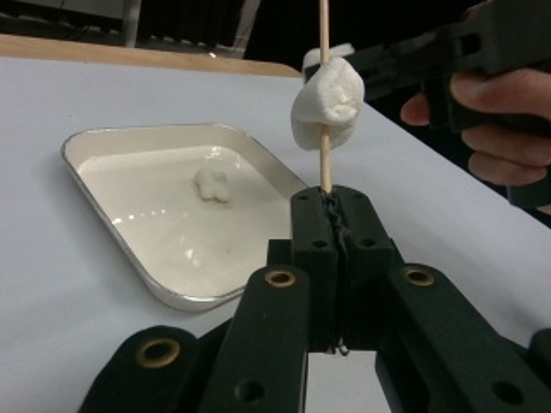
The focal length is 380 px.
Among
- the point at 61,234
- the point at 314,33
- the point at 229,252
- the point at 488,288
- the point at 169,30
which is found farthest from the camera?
the point at 169,30

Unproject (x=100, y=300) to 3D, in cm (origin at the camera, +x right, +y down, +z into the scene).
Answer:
(-8.2, 4.4, 17.9)

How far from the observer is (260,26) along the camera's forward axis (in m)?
1.34

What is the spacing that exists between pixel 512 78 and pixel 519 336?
20.4 cm

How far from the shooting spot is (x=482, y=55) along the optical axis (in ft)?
0.50

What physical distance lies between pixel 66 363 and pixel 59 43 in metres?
0.39

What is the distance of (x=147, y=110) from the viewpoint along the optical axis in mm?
333

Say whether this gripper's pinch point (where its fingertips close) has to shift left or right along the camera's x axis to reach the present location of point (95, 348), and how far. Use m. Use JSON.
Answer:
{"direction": "left", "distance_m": 0.091}

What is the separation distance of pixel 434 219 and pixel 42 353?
0.34m

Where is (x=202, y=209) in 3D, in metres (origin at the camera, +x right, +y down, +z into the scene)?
(-0.049, 0.002, 0.254)

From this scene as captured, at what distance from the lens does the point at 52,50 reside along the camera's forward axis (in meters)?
0.40

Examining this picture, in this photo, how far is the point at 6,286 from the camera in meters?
0.17

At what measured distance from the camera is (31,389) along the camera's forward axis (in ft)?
0.47

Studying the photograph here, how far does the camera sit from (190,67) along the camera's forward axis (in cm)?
47.3

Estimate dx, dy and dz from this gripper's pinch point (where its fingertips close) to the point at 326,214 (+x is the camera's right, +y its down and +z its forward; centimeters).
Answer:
(-0.1, -0.6, -1.6)

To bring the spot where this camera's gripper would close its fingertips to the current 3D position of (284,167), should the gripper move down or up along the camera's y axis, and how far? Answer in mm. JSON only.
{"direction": "up", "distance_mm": 38}

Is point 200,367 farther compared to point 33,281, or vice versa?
point 33,281

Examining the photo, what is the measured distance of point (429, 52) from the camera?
0.17 metres

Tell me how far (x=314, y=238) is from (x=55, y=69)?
0.34m

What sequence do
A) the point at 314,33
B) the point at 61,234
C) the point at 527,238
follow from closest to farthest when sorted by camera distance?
the point at 61,234
the point at 527,238
the point at 314,33

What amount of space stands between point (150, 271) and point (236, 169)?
0.424 ft

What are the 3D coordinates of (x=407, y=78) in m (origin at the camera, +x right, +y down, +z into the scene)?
(0.065, -0.063, 0.181)

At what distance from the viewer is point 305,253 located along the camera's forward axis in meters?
0.08

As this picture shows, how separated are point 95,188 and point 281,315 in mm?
206

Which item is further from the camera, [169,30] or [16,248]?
[169,30]

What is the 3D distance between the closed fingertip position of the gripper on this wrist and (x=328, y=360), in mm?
113

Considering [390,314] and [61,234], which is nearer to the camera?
[390,314]
